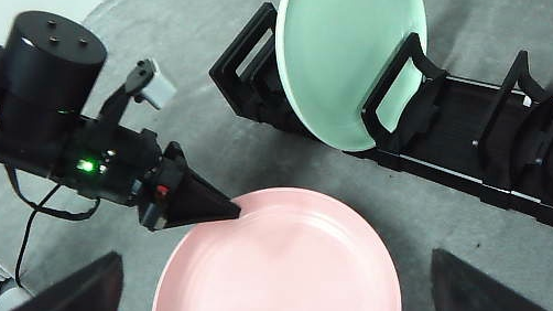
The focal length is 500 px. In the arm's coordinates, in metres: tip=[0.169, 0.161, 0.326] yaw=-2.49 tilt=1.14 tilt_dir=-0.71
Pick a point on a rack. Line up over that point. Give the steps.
Rack: pixel (510, 153)
Spot straight below the gripper: below the image
Offset right in the image ≈ 0.096 m
Offset up in the image ≈ 0.216 m
Image right, in the arm's axes = (cos(yaw), sin(yaw)) = (cos(-2.49), sin(-2.49)) = (-0.795, -0.606)
Image up, in the arm's axes = (-sin(yaw), cos(yaw)) = (0.606, -0.795)
Move = offset right * image right + offset up * image up = 0.096 * (-0.795, -0.606) + 0.216 * (0.606, -0.795) = (0.055, -0.230) m
Goal = tip + move = (0.169, 0.161) + (0.055, -0.230) = (0.224, -0.069) m
Length of the move = sqrt(0.055^2 + (-0.230)^2) = 0.236 m
Lined up before moving (within 0.02 m)? 0.236 >= 0.02, so no
